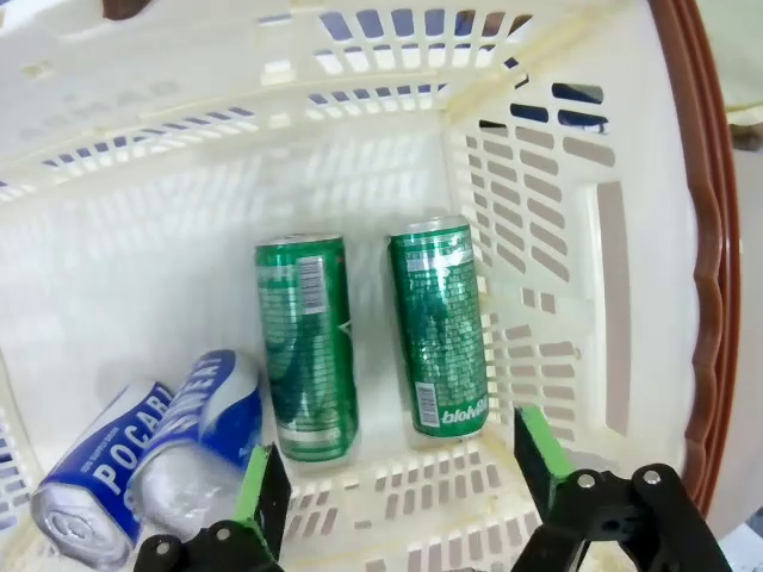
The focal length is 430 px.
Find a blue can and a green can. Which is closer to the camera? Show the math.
Blue can: pixel (84, 501), depth ≈ 13.3 cm
Green can: pixel (301, 267), depth ≈ 21.9 cm
Comparison: 13.3 < 21.9
Closer: blue can
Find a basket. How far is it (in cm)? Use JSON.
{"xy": [186, 131], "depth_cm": 20.6}
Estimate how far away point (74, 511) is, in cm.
13.2
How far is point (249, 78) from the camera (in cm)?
15.0
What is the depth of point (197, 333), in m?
0.261
